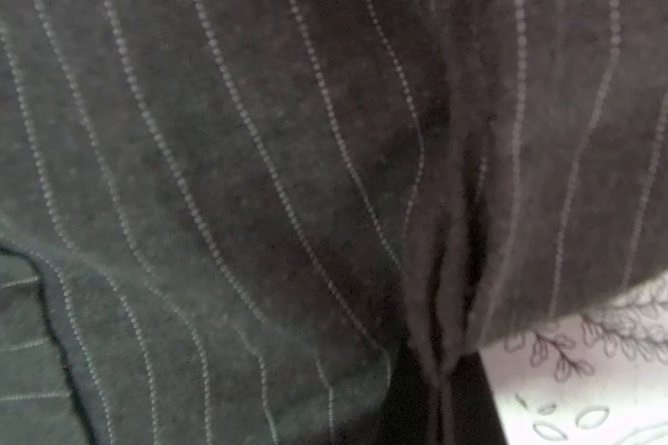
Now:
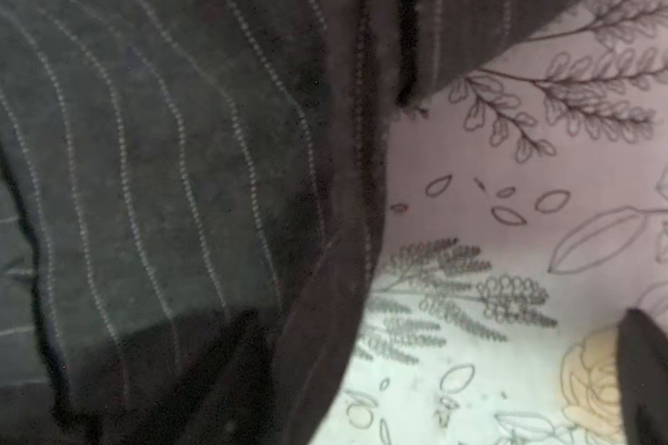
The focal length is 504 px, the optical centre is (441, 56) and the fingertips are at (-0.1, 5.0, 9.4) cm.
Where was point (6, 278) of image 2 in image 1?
out of view
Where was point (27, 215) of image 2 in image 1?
[97, 443]
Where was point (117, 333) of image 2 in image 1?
out of view
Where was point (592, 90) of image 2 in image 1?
[627, 315]
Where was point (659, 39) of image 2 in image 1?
out of view
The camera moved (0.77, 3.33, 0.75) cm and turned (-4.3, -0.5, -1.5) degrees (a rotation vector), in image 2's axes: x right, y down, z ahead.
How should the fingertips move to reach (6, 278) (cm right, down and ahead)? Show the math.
In image 1: out of view, so can't triangulate
Depth by eye: about 10.1 cm
Right of the camera: about -8.7 cm
Down from the camera: about 4.2 cm
Offset = (right, down, depth) - fingertips = (-8.7, 4.2, 10.1) - (-0.1, 5.0, 9.4) = (-8.6, -0.8, 0.7) cm
Would the fingertips close on that exact spot? no
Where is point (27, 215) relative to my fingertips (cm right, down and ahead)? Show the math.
In image 1: (97, 443)
Lens distortion: small, but non-square pixels can throw off triangulation
Depth by eye: about 9.6 cm
Right of the camera: about -7.9 cm
Down from the camera: about 2.8 cm
Offset = (right, down, depth) - fingertips = (-7.9, 2.8, 9.6) - (-0.1, 5.0, 9.4) = (-7.8, -2.2, 0.2) cm
Would the fingertips close on that exact spot? no
